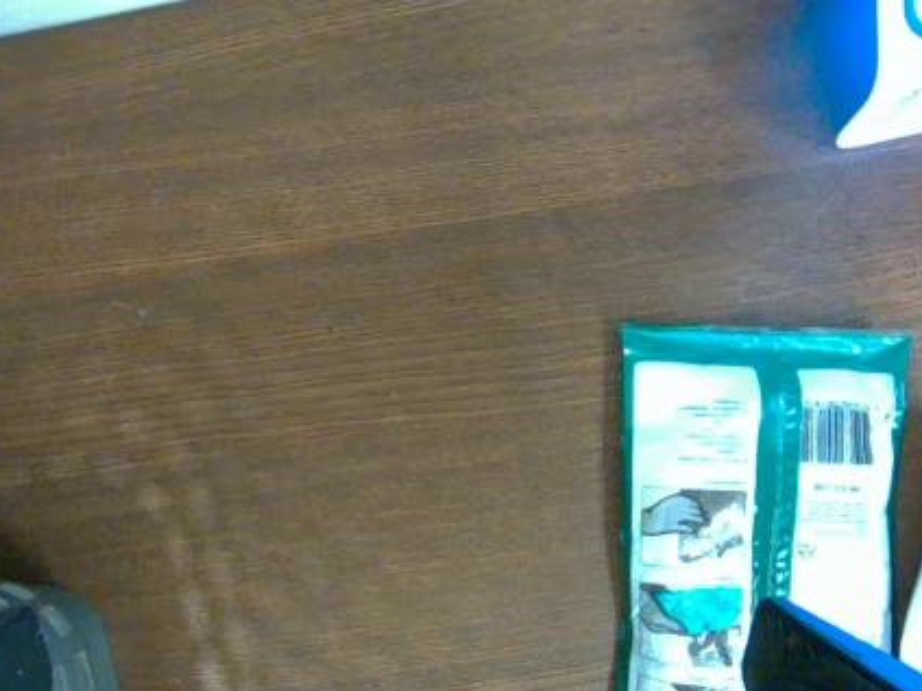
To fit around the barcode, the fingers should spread 34 millimeters.
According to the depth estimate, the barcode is 345 millimeters from the camera.
